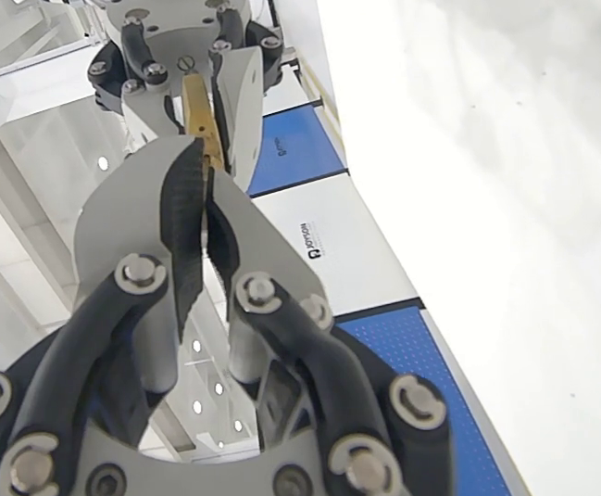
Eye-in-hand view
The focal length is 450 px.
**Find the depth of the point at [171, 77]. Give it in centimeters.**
Around 17.2 cm

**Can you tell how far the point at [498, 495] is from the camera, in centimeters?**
Around 207.2 cm

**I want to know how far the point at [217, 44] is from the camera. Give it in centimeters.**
Around 16.4 cm

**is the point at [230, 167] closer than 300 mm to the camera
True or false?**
True

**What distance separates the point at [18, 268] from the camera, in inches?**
Around 151.0 in

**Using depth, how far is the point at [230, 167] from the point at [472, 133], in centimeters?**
Around 21.9 cm

